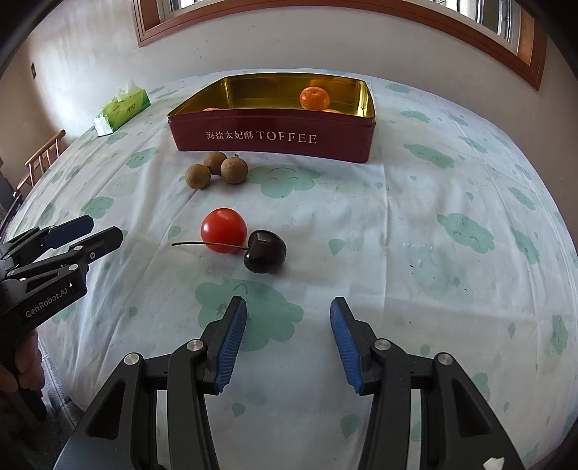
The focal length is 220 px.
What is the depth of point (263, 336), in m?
0.121
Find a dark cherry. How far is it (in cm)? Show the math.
Location: (266, 253)
Endpoints: (260, 273), (270, 231)
Size in pixels = sqrt((270 - 260)^2 + (273 - 231)^2) = 43 px
Real size ≈ 2.6 cm
Distance = focal length * real size / size in pixels = 220 * 2.6 / 43 = 13.3 cm
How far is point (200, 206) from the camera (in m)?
0.181
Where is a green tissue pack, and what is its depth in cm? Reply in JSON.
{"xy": [131, 98], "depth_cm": 34.3}
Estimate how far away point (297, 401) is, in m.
0.099
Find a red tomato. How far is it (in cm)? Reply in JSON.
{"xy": [223, 226], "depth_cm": 13.7}
